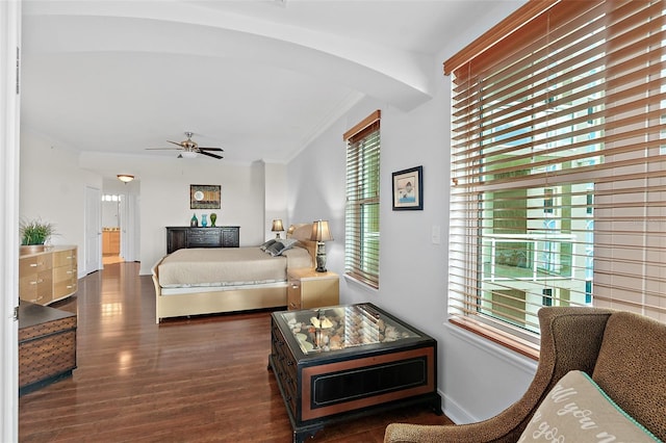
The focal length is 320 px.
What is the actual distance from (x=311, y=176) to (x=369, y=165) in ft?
6.37

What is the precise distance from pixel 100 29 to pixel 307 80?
1.69 m

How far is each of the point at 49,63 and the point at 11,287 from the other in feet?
8.47

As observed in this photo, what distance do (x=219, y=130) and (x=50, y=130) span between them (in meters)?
2.64

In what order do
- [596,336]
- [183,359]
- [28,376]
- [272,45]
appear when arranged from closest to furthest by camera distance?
[596,336]
[272,45]
[28,376]
[183,359]

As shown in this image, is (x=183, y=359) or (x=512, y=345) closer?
(x=512, y=345)

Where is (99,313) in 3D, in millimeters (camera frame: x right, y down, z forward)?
(-3135, 1236, 4254)

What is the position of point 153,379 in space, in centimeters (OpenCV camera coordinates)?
(-146, 128, 257)

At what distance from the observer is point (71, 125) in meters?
4.63

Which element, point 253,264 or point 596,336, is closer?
point 596,336

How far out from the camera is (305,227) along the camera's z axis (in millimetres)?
5008

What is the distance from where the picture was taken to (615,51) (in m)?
1.26

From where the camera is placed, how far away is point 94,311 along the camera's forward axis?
14.3 feet

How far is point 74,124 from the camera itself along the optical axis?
4582mm

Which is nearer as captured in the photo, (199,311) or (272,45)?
(272,45)

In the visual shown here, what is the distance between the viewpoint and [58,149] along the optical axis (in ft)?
18.5

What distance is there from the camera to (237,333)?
361cm

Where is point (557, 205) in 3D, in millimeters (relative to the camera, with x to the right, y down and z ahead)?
(1069, -77, 1512)

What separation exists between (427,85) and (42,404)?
351cm

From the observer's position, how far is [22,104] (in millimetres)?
3822

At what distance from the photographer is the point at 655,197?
1.16m

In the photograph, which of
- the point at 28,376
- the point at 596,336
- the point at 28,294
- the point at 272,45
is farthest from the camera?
the point at 28,294

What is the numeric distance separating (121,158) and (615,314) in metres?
7.91
